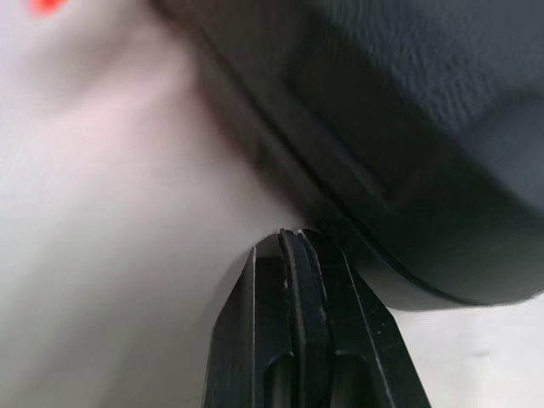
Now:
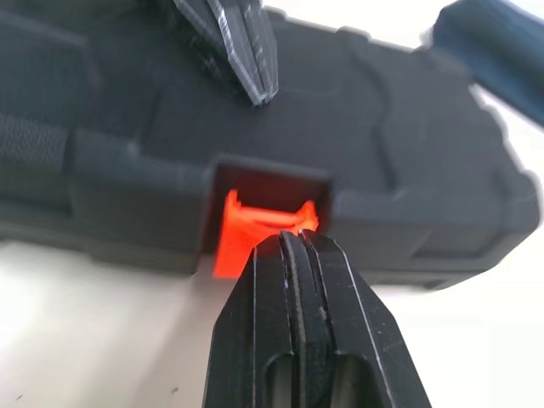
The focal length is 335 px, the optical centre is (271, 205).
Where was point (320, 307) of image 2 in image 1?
on the gripper
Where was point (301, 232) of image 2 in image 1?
on the gripper
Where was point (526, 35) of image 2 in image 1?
out of view
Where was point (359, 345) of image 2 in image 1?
on the gripper
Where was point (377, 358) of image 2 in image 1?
on the gripper
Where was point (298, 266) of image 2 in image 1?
on the gripper
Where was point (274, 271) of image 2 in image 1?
on the gripper
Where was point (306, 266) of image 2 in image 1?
on the gripper
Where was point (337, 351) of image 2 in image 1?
on the gripper
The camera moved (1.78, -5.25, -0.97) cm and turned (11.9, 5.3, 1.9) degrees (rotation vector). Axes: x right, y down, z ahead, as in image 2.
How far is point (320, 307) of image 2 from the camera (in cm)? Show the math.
In image 1: it moves with the camera, so can't triangulate
Depth ~ 6.1 cm
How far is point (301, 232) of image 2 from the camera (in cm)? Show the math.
In image 1: it moves with the camera, so can't triangulate
Depth ~ 8.9 cm
